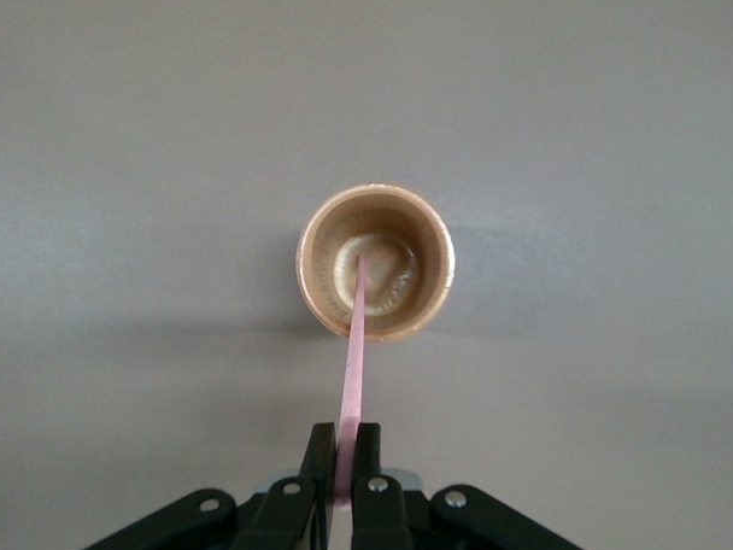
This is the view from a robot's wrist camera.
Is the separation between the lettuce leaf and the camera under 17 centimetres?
I can't find the lettuce leaf in this picture.
Please tell me the depth of the orange-brown cup as seen from the camera.
About 29.5 centimetres
